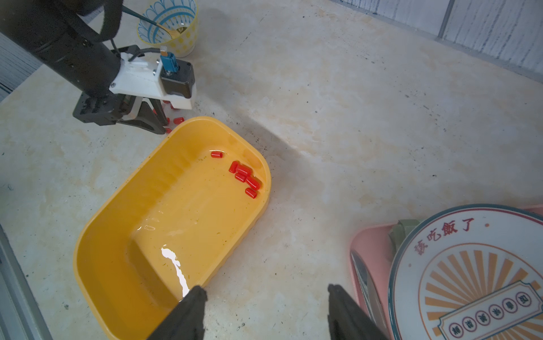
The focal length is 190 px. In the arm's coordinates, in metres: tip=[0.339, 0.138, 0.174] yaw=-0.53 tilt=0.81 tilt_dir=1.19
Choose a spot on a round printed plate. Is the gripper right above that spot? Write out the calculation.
Round printed plate: pixel (470, 279)
Where the gripper would land: (287, 266)
Gap right in the picture ≈ 0.195 m
Gap up in the picture ≈ -0.008 m
Picture right, in the arm's axes = (cos(yaw), sin(yaw)) = (cos(-0.53), sin(-0.53)) = (0.863, -0.506)
Picture up, in the arm's axes = (-sin(yaw), cos(yaw)) = (0.506, 0.863)
Move = gap right · picture right + gap up · picture up = 0.195 · (0.863, -0.506) + (-0.008) · (0.506, 0.863) = (0.164, -0.106) m
Goal = tip + move = (0.339, 0.138) + (0.164, -0.106) = (0.503, 0.032) m
Length of the move = √(0.164² + (-0.106)²) = 0.195 m
Lined up (within 0.02 m)? 0.195 ≥ 0.02, so no
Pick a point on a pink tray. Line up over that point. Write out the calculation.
Pink tray: pixel (366, 244)
Where the gripper would land: (287, 266)
Gap right in the picture ≈ 0.100 m
Gap up in the picture ≈ 0.026 m
Picture right, in the arm's axes = (cos(yaw), sin(yaw)) = (cos(-0.53), sin(-0.53)) = (0.863, -0.506)
Picture up, in the arm's axes = (-sin(yaw), cos(yaw)) = (0.506, 0.863)
Move = gap right · picture right + gap up · picture up = 0.100 · (0.863, -0.506) + 0.026 · (0.506, 0.863) = (0.099, -0.028) m
Goal = tip + move = (0.339, 0.138) + (0.099, -0.028) = (0.438, 0.110) m
Length of the move = √(0.099² + (-0.028)²) = 0.103 m
Already lined up (within 0.02 m)? 0.103 ≥ 0.02, so no
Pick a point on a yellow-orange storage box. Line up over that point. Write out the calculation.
Yellow-orange storage box: pixel (176, 211)
Where the gripper would land: (287, 266)
Gap right in the picture ≈ -0.170 m
Gap up in the picture ≈ 0.069 m
Picture right, in the arm's axes = (cos(yaw), sin(yaw)) = (cos(-0.53), sin(-0.53)) = (0.863, -0.506)
Picture up, in the arm's axes = (-sin(yaw), cos(yaw)) = (0.506, 0.863)
Move = gap right · picture right + gap up · picture up = -0.170 · (0.863, -0.506) + 0.069 · (0.506, 0.863) = (-0.112, 0.146) m
Goal = tip + move = (0.339, 0.138) + (-0.112, 0.146) = (0.227, 0.284) m
Length of the move = √((-0.112)² + 0.146²) = 0.184 m
Already lined up (within 0.02 m)? 0.184 ≥ 0.02, so no
